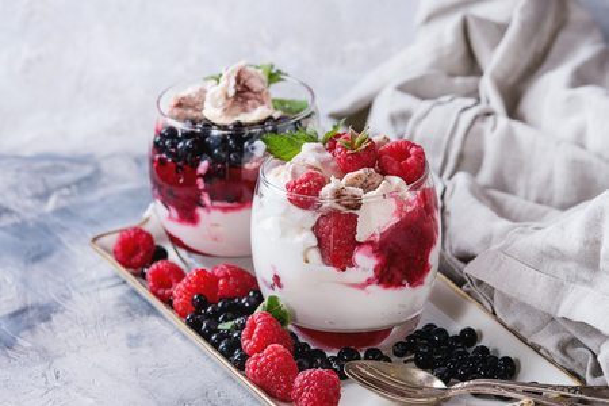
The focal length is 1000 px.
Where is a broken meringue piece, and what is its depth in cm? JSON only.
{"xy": [238, 96], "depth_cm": 54.0}
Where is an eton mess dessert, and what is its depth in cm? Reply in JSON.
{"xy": [347, 230], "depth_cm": 43.7}
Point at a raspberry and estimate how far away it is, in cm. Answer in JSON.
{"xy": [274, 371], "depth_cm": 44.0}
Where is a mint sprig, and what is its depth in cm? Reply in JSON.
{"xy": [295, 141], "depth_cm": 47.9}
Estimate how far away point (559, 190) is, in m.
0.60
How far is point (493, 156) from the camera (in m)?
0.62
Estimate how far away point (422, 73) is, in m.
0.69
